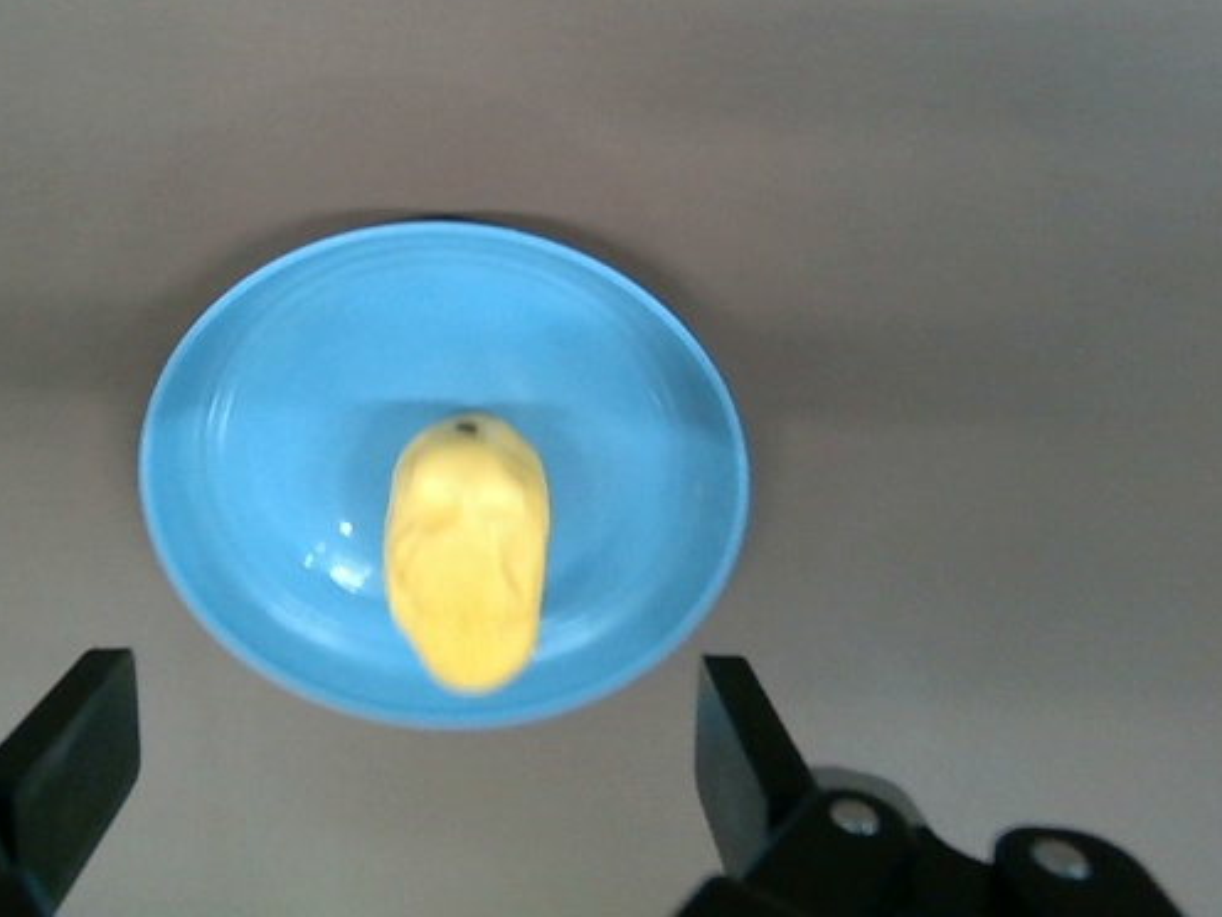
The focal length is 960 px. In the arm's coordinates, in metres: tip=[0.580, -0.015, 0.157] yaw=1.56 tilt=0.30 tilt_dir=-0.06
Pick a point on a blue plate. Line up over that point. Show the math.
Blue plate: pixel (375, 331)
Where the gripper would land: (457, 318)
Offset right in the image ≈ -0.027 m
Offset up in the image ≈ -0.005 m
Image right, in the arm's axes = (cos(yaw), sin(yaw)) = (cos(1.56), sin(1.56)) = (0.011, 1.000)
Image up, in the arm's axes = (-sin(yaw), cos(yaw)) = (-1.000, 0.011)
Move = offset right × image right + offset up × image up = -0.027 × (0.011, 1.000) + (-0.005) × (-1.000, 0.011) = (0.005, -0.027) m
Target = tip + move = (0.580, -0.015) + (0.005, -0.027) = (0.585, -0.042) m
Length of the move = √(0.005² + (-0.027)²) = 0.027 m
Lined up before the move (within 0.02 m)? 0.027 ≥ 0.02, so no
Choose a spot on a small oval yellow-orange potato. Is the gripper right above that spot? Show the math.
Small oval yellow-orange potato: pixel (469, 486)
Where the gripper would land: (457, 318)
Offset right in the image ≈ 0.003 m
Offset up in the image ≈ -0.038 m
Image right, in the arm's axes = (cos(yaw), sin(yaw)) = (cos(1.56), sin(1.56)) = (0.011, 1.000)
Image up, in the arm's axes = (-sin(yaw), cos(yaw)) = (-1.000, 0.011)
Move = offset right × image right + offset up × image up = 0.003 × (0.011, 1.000) + (-0.038) × (-1.000, 0.011) = (0.038, 0.003) m
Target = tip + move = (0.580, -0.015) + (0.038, 0.003) = (0.618, -0.012) m
Length of the move = √(0.038² + 0.003²) = 0.038 m
Lined up (within 0.02 m)? 0.038 ≥ 0.02, so no
